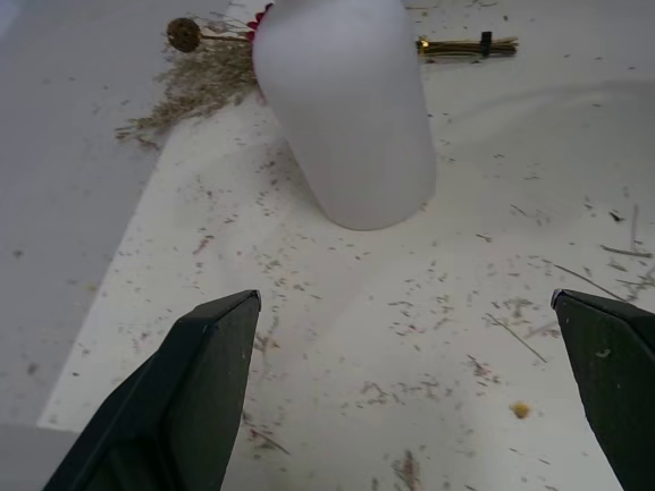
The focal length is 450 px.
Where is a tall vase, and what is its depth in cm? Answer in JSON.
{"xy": [336, 65], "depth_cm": 17.8}
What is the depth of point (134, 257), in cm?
30.0
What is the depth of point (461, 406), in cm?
19.2
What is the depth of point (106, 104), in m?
0.433
